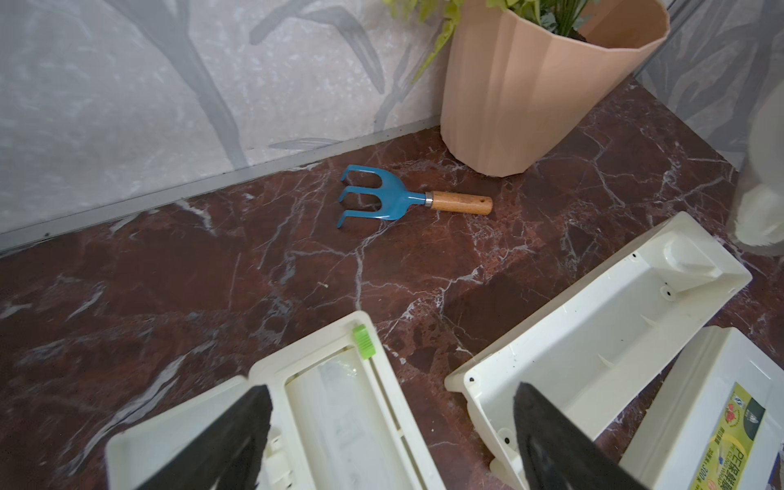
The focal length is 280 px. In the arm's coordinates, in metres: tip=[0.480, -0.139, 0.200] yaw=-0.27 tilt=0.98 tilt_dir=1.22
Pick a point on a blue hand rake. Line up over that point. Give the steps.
Blue hand rake: at (384, 196)
Where the gripper would land: (370, 403)
Gap right in the picture ~ 0.013 m
Gap up in the picture ~ 0.208 m
Picture right, in the arm's axes = (cos(yaw), sin(yaw)) = (cos(-0.27), sin(-0.27)) = (0.964, -0.267)
Picture up, in the arm's axes = (-sin(yaw), cos(yaw)) = (0.267, 0.964)
Move = gap right * picture right + gap up * picture up = 0.013 * (0.964, -0.267) + 0.208 * (0.267, 0.964) = (0.068, 0.197) m
New position = tip + move = (0.480, -0.139) + (0.068, 0.197) = (0.548, 0.058) m
Length of the move = sqrt(0.068**2 + 0.197**2) = 0.208 m
Lined up before the move (within 0.02 m)? 0.208 >= 0.02, so no
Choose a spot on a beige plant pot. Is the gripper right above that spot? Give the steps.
Beige plant pot: at (531, 93)
Where the gripper would land: (370, 403)
Gap right in the picture ~ 0.143 m
Gap up in the picture ~ 0.247 m
Picture right, in the arm's axes = (cos(yaw), sin(yaw)) = (cos(-0.27), sin(-0.27)) = (0.964, -0.267)
Picture up, in the arm's axes = (-sin(yaw), cos(yaw)) = (0.267, 0.964)
Move = gap right * picture right + gap up * picture up = 0.143 * (0.964, -0.267) + 0.247 * (0.267, 0.964) = (0.204, 0.200) m
New position = tip + move = (0.480, -0.139) + (0.204, 0.200) = (0.684, 0.061) m
Length of the move = sqrt(0.204**2 + 0.200**2) = 0.286 m
Lined up (within 0.02 m)? 0.286 >= 0.02, so no
